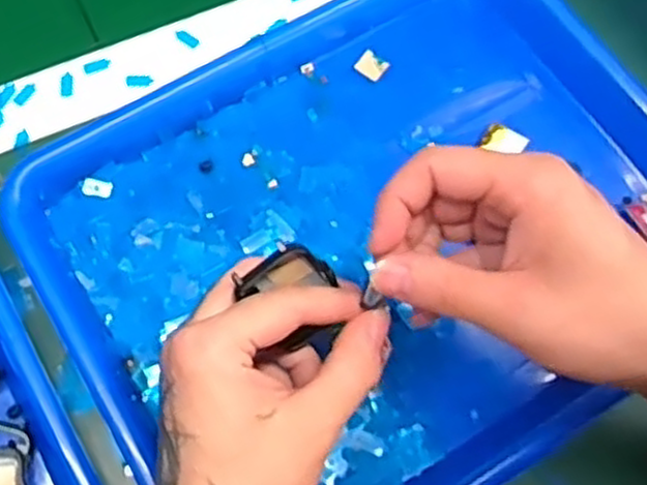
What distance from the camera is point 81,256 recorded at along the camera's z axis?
0.388 m

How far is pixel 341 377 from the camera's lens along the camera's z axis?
0.303m

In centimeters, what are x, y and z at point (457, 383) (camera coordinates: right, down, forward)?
(6.3, 6.8, 40.3)

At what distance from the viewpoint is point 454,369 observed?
1.331 feet

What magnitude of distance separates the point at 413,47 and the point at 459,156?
17.4 cm

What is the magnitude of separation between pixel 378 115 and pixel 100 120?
0.157 metres

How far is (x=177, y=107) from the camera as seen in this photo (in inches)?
16.14

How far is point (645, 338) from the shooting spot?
294mm

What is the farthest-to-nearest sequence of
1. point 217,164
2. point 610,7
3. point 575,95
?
1. point 610,7
2. point 575,95
3. point 217,164

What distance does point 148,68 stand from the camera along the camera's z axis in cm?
43.2

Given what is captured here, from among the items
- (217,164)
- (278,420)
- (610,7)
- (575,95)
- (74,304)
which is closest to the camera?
(278,420)

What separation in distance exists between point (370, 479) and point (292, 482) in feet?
0.325

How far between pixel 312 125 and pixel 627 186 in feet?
0.566

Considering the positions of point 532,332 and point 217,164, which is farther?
point 217,164

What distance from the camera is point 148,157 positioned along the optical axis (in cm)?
40.8

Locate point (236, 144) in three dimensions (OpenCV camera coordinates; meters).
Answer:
(-0.049, -0.055, 0.421)

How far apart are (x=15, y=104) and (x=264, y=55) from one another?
0.478 feet

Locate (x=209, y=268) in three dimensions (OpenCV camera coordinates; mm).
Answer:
(-60, 13, 396)

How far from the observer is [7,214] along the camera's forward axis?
0.365 metres

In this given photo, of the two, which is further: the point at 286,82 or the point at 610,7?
the point at 610,7

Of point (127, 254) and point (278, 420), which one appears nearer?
point (278, 420)

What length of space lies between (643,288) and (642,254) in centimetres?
1.2

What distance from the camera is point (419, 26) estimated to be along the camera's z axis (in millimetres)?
462
